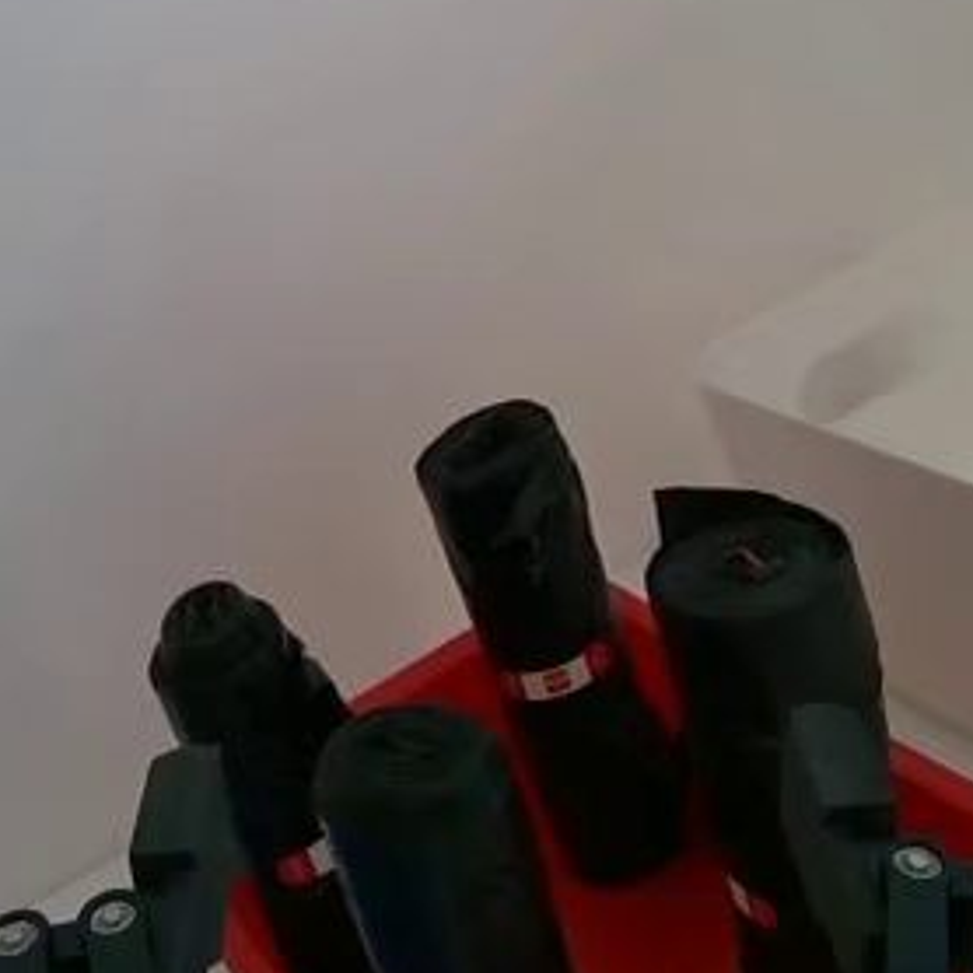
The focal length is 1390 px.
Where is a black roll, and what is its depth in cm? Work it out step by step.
Location: (498, 477)
Opposite edges: (495, 668), (613, 623)
Size in the image = √((613 - 495)² + (668 - 623)²) = 126 px
Real size ≈ 3.8 cm
Distance = focal length · real size / size in the image = 1390 · 3.8 / 126 = 41.9 cm
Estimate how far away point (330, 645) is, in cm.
57.0
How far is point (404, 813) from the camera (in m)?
0.267
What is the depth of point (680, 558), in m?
0.320
